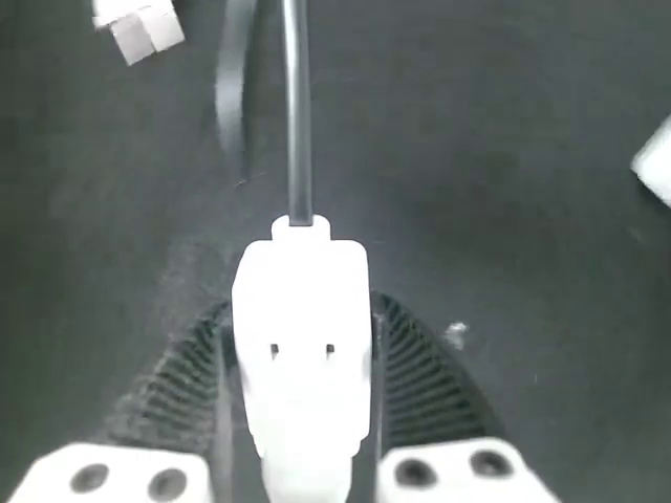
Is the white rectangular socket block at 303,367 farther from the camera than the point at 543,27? no
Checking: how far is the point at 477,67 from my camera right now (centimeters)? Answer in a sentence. The camera sees the point at 477,67 at a depth of 19.1 cm.
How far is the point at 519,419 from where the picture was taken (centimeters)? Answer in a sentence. Measured from the camera, the point at 519,419 is 23.7 cm away.
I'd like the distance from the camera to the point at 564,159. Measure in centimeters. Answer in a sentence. The distance from the camera to the point at 564,159 is 20.2 cm.
